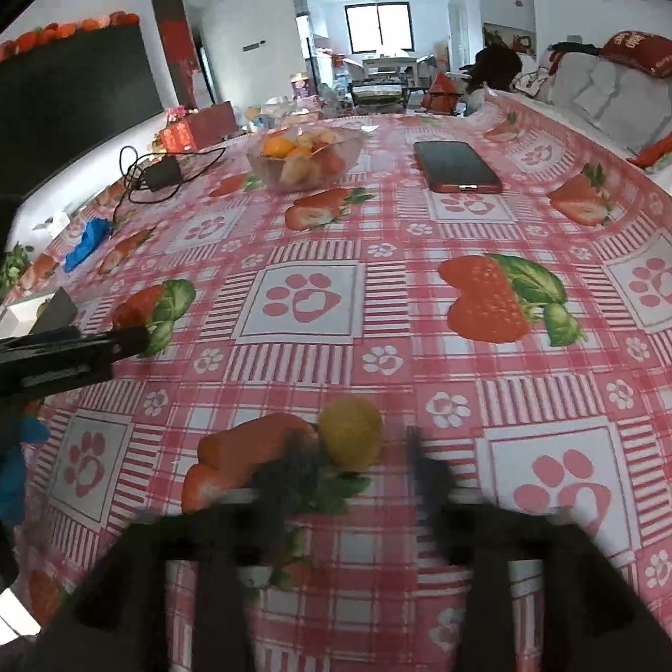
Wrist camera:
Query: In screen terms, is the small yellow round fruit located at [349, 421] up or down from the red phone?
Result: down
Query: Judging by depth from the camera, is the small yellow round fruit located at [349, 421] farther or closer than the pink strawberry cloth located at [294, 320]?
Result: closer
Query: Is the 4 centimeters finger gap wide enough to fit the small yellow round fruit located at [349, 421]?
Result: Yes
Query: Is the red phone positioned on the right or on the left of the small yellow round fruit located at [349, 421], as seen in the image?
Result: right
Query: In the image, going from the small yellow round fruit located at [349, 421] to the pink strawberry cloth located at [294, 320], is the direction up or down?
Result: up
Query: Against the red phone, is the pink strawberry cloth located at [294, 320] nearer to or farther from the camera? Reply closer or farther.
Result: closer
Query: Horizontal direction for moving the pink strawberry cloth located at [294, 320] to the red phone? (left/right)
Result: right
